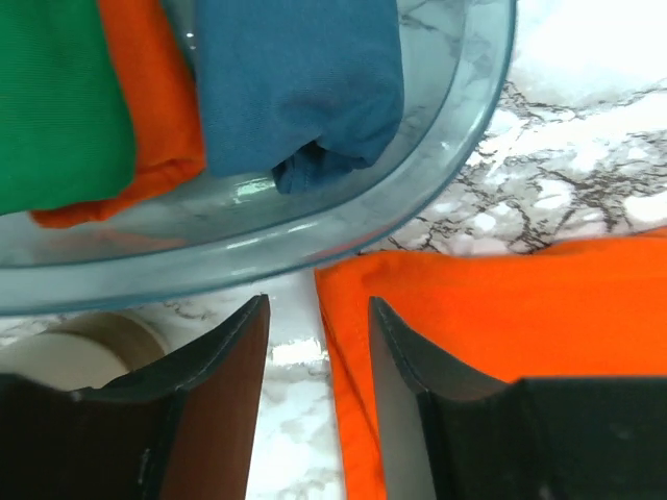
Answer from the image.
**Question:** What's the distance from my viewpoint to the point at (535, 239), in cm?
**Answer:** 20.4

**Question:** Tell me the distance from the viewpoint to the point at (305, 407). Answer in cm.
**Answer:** 22.2

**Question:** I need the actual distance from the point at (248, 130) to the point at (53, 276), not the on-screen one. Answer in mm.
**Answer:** 83

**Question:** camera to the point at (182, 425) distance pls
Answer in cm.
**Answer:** 6.7

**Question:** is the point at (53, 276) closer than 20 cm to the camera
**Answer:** yes

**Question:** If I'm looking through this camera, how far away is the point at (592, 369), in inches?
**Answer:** 8.3

